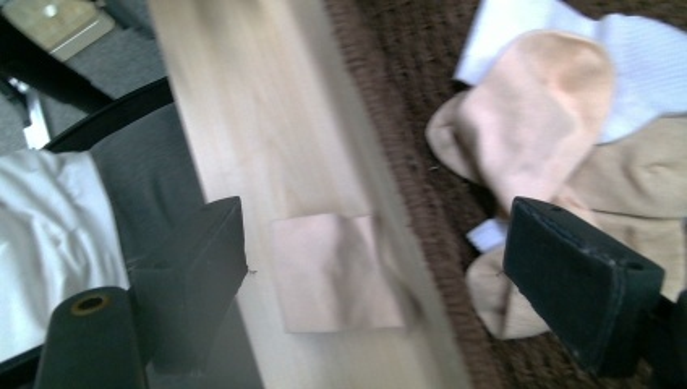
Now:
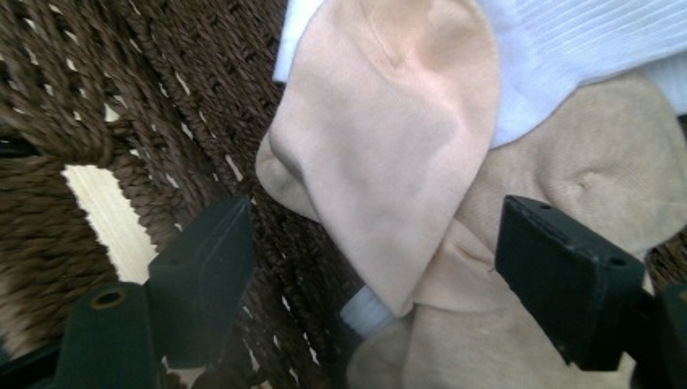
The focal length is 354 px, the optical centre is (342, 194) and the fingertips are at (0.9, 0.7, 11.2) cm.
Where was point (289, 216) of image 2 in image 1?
[439, 168]
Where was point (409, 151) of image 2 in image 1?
[549, 133]
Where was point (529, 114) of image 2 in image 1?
[624, 127]
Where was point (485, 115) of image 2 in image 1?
[596, 123]
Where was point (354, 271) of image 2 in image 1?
[491, 203]
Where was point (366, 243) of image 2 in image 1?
[511, 182]
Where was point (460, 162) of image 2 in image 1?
[577, 146]
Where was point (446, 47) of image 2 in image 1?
[580, 79]
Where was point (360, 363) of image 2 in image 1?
[479, 267]
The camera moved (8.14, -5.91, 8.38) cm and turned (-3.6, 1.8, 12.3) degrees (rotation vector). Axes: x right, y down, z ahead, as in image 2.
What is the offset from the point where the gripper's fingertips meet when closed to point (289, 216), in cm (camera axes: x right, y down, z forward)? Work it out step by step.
Same point in image 1: (439, 168)
Lens distortion: small
Corrected for the turn = (439, 168) rotated by (3.6, -1.8, -12.3) degrees = (418, 127)
Shift in x = 418 − 289 = 129 px
Pixels from centre = 418 − 342 = 76 px
Depth = (focal length × move right − pixels from centre × move ahead) / shift = (354 × 8.14 − 76 × 8.38) / 129 = (2881.56 − 636.88) / 129 = 2244.68 / 129 = 17.4 cm
Right of the camera = (x − centre x) × depth / focal length = (289 − 342) × 17.4 / 354 = -2.6 cm
Down from the camera = (y − centre y) × depth / focal length = (216 − 194) × 17.4 / 354 = 1.1 cm
Offset = (right, down, depth) − fingertips = (-2.6, 1.1, 17.4) − (0.9, 0.7, 11.2) = (-3.5, 0.4, 6.2) cm
Would closing now pinch that exact spot? no
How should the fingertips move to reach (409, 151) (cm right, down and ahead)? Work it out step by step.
Same point in image 1: (549, 133)
Lens distortion: small
Corrected for the turn = (549, 133) rotated by (3.6, -1.8, -12.3) degrees = (518, 69)
Shift in x = 518 − 409 = 109 px
Pixels from centre = 518 − 342 = 176 px
Depth = (focal length × move right − pixels from centre × move ahead) / shift = (354 × 8.14 − 176 × 8.38) / 109 = (2881.56 − 1474.88) / 109 = 1406.68 / 109 = 12.9 cm
Right of the camera = (x − centre x) × depth / focal length = (409 − 342) × 12.9 / 354 = 2.4 cm
Down from the camera = (y − centre y) × depth / focal length = (151 − 194) × 12.9 / 354 = -1.6 cm
Offset = (right, down, depth) − fingertips = (2.4, -1.6, 12.9) − (0.9, 0.7, 11.2) = (1.5, -2.3, 1.7) cm
Would closing now pinch that exact spot? no
